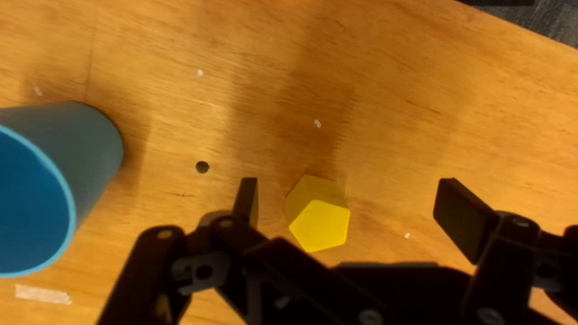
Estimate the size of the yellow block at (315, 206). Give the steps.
Real size ≈ 5.3 cm
Endpoints: (307, 174), (326, 248)
Size in pixels = sqrt((326 - 307)^2 + (248 - 174)^2) = 76 px
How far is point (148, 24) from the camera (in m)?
0.200
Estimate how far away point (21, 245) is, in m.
0.176
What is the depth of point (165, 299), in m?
0.081
